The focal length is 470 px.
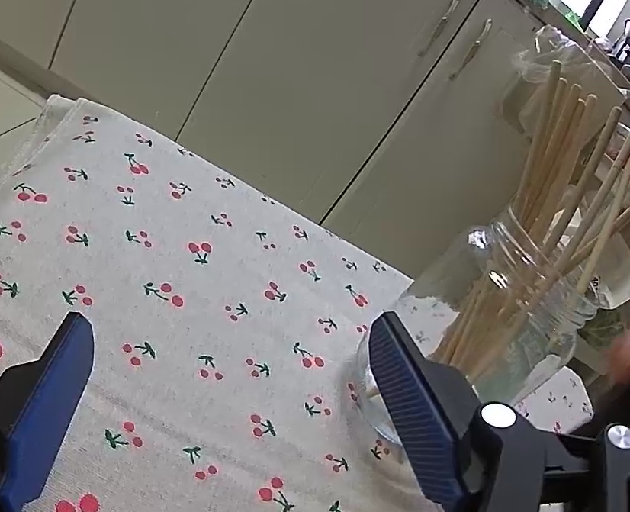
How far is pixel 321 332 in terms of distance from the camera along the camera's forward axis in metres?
0.261

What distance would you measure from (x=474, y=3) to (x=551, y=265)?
31.20 inches

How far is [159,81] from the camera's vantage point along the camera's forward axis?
92.7 centimetres

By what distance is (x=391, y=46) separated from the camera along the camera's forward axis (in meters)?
0.840

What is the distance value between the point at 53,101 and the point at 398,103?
739mm

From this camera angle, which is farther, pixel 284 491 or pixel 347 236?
pixel 347 236

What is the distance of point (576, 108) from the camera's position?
19.6cm

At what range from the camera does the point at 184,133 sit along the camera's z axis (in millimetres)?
990

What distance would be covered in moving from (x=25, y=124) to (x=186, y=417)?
96.2 cm

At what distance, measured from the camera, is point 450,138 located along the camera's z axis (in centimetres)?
91.7

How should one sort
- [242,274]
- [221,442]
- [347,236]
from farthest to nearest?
1. [347,236]
2. [242,274]
3. [221,442]

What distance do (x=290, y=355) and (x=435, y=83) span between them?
0.779 metres

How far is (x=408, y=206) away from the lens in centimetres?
101.3

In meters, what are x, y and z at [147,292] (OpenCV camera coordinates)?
(-0.074, 0.017, 0.201)

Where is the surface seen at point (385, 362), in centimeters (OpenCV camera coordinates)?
(1.8, 2.6, 11.4)

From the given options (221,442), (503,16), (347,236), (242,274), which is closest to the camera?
(221,442)

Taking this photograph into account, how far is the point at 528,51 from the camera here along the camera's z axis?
0.774 metres

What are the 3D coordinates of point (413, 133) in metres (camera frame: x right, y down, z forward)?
(0.205, -0.243, 0.925)

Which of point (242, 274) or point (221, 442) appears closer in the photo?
point (221, 442)

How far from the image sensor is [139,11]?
842mm

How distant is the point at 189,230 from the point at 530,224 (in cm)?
17.7

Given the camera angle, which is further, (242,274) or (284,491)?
(242,274)

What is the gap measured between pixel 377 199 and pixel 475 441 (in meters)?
0.955
